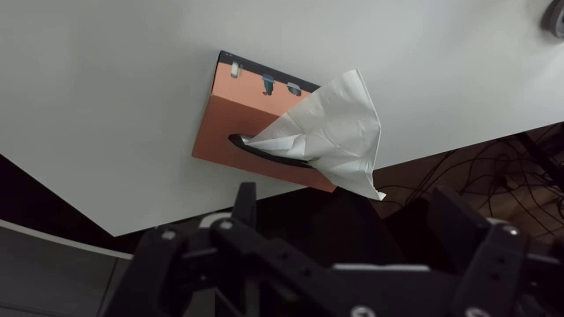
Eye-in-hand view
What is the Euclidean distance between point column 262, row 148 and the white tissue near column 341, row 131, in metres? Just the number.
0.108
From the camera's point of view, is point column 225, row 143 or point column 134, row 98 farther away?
point column 134, row 98
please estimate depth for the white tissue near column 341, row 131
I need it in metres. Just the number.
0.395
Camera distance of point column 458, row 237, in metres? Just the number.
0.135
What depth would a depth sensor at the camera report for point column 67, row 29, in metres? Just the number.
0.455
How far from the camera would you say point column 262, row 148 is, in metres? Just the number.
0.435
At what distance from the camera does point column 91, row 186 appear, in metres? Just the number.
0.681
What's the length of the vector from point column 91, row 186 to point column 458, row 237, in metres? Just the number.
0.726
